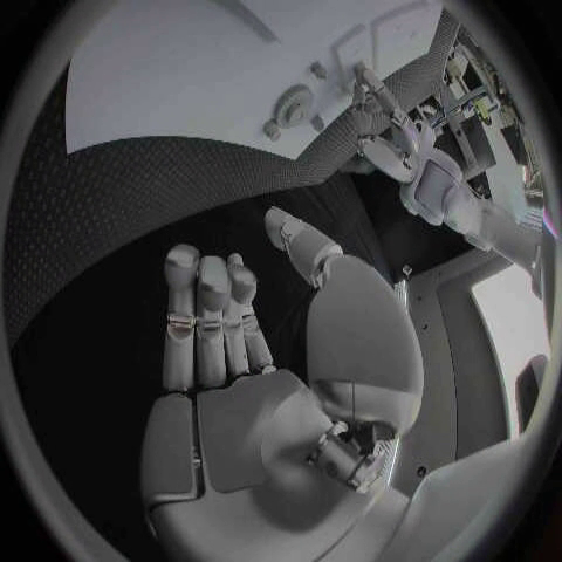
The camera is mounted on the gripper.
I'd like the distance from the camera to the surface at 245,111.
[A] 14.1cm
[B] 25.1cm
Answer:
A
How far does the surface at 401,233 lie from the point of view of this shot?
[A] 144.7cm
[B] 203.6cm
Answer:
B
The surface at 237,183 — depth?
[A] 54.7cm
[B] 27.6cm
Answer:
B
Am I right that the surface at 375,203 is closer to the camera than the surface at 326,149, or not?
[A] Yes
[B] No
Answer:
B
The surface at 286,112 is how far from the camera?
[A] 7.4cm
[B] 10.9cm
[C] 5.0cm
[D] 16.2cm
Answer:
D
Range to the surface at 348,216?
[A] 354.0cm
[B] 181.2cm
Answer:
B
